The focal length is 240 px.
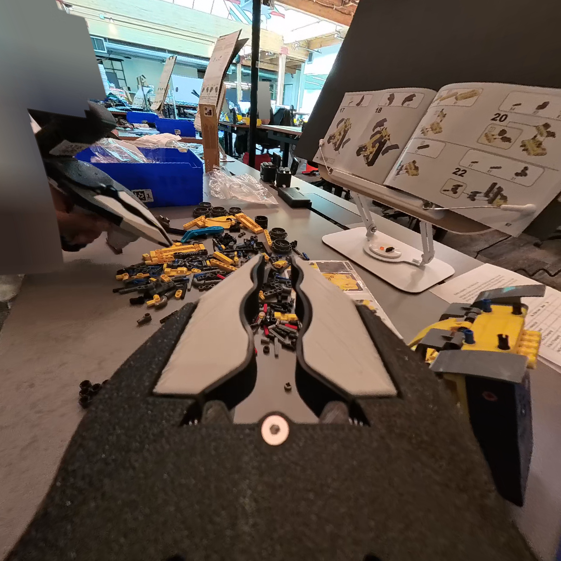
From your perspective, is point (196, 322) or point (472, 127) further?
point (472, 127)

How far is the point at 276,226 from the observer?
54.9 cm

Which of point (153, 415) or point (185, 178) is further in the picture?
point (185, 178)

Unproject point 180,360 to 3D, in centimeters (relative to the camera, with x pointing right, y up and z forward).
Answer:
(-3.0, -2.5, 7.2)

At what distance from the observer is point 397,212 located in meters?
2.69

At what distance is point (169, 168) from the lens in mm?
533

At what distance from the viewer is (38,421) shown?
0.19m

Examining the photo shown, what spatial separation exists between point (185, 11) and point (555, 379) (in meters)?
7.55

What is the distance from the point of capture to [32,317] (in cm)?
27.5

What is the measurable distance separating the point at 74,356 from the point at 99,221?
7.30 inches

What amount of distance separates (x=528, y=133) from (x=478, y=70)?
104 millimetres

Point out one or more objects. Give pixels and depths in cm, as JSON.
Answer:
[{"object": "printed sheet", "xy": [471, 282], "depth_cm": 41.8}, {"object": "blue bin", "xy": [170, 176], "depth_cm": 54.6}, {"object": "open instruction booklet", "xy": [455, 136], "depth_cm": 27.3}, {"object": "plastic bag", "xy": [240, 188], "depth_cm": 63.4}, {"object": "white stand", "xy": [395, 264], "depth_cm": 44.4}]

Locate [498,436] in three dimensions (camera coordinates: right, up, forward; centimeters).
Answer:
(14.5, -10.3, 15.6)

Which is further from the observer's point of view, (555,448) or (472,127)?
(472,127)

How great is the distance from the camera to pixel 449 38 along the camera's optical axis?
0.30 meters

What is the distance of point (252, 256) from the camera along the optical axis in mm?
434

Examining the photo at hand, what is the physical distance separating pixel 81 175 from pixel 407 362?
1.326 feet

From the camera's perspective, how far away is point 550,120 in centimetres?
22.3
